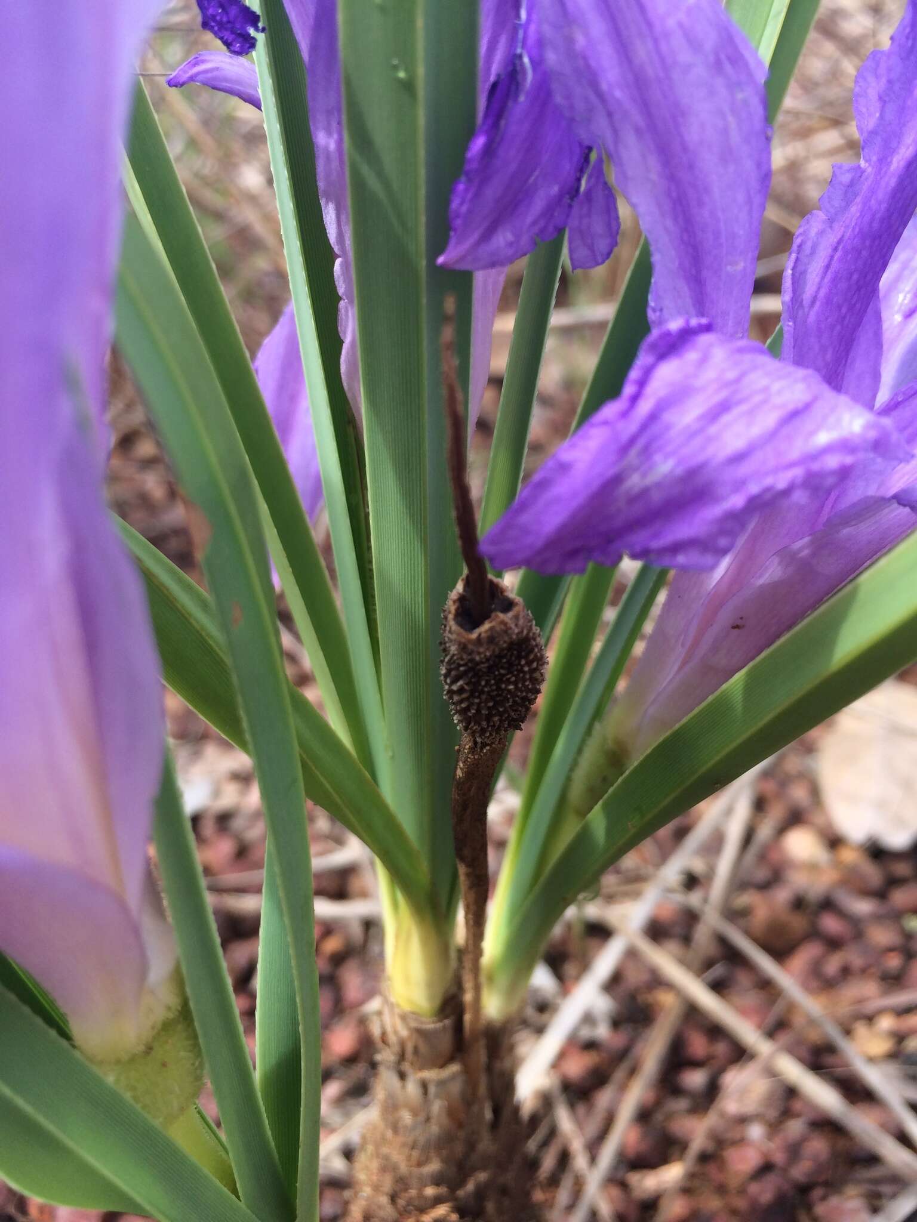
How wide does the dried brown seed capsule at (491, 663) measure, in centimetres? 1.1
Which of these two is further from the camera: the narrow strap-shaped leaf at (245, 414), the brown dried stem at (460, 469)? narrow strap-shaped leaf
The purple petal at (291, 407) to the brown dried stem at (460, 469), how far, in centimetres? 8.2
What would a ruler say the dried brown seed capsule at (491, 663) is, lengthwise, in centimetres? 1.7
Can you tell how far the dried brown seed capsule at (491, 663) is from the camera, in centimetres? 17.6
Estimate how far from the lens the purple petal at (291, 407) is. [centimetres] 24.2
